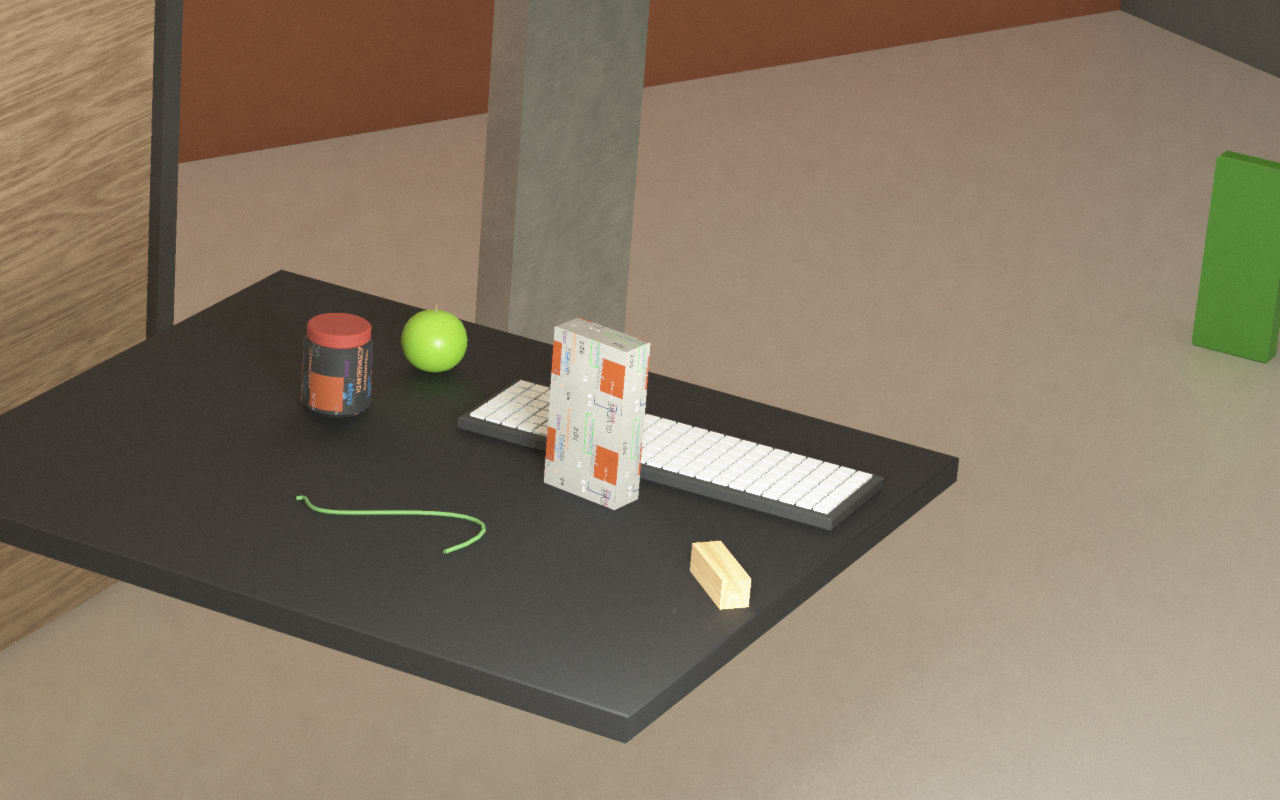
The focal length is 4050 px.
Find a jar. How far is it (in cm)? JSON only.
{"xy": [337, 365], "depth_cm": 423.7}
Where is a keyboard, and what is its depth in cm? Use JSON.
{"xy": [698, 461], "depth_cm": 418.9}
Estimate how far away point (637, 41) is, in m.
5.53
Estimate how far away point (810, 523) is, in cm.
410.1
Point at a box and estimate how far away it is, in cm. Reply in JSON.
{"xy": [596, 413], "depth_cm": 408.1}
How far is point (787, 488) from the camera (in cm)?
414.2
